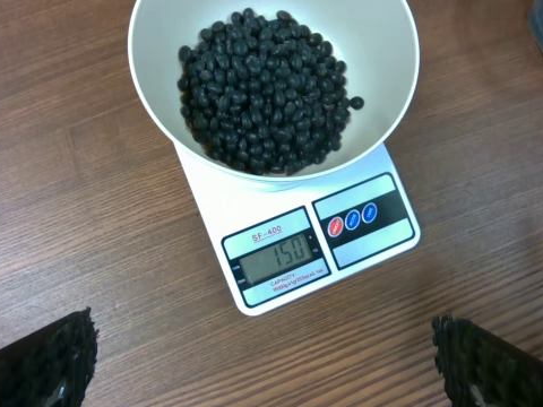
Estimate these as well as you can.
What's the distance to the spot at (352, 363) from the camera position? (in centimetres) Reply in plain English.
In camera coordinates, the spot at (352, 363) has a depth of 27.9 centimetres.
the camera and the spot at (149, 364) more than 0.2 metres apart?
yes
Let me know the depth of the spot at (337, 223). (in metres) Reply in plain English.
In this image, the depth of the spot at (337, 223) is roughly 0.277 metres.
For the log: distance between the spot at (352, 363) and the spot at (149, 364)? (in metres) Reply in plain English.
From the spot at (352, 363) to the spot at (149, 364) it is 0.152 metres.
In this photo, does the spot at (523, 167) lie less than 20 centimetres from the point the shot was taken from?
no
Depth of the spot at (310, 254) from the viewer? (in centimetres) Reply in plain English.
From the lens, the spot at (310, 254) is about 27.4 centimetres away.
